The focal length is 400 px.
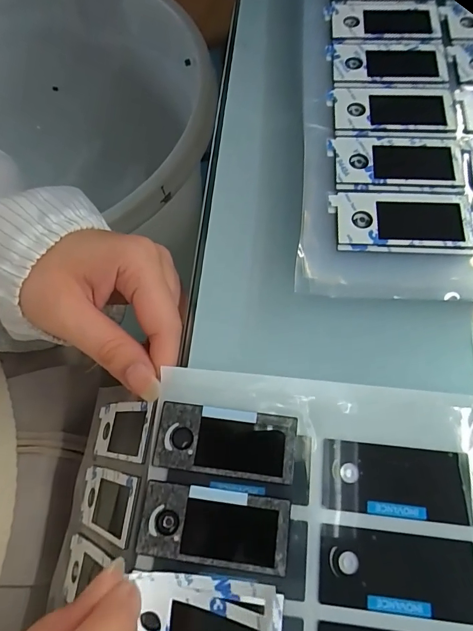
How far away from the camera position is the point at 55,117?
2.654ft

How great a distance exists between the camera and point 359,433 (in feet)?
0.563

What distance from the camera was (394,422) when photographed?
6.79 inches

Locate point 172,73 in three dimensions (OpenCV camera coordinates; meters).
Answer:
(-0.099, -0.375, 0.616)

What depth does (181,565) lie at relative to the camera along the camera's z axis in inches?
6.13

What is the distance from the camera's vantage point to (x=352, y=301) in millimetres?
195

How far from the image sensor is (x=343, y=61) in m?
0.216

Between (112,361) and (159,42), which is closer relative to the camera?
(112,361)

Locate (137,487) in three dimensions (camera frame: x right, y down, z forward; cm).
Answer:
(-4.2, 7.4, 17.0)

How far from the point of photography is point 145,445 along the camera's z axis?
176 mm

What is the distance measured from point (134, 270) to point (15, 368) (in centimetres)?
18.4

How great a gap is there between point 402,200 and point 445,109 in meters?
0.061

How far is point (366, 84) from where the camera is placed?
208 millimetres

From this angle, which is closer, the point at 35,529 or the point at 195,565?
the point at 195,565

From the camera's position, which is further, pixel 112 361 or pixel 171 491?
pixel 112 361

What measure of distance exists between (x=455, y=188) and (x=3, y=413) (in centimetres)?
30.4

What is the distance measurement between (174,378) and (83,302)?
58mm

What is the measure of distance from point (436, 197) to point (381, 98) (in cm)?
6.4

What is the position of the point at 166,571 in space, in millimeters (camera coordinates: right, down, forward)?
(-27, 100, 155)

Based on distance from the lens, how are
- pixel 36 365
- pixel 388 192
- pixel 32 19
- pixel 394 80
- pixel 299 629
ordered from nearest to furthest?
pixel 299 629 → pixel 388 192 → pixel 394 80 → pixel 36 365 → pixel 32 19

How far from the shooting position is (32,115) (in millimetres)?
810

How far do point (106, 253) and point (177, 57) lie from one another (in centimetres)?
51.8

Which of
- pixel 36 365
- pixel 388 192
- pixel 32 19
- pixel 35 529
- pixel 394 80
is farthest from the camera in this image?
pixel 32 19
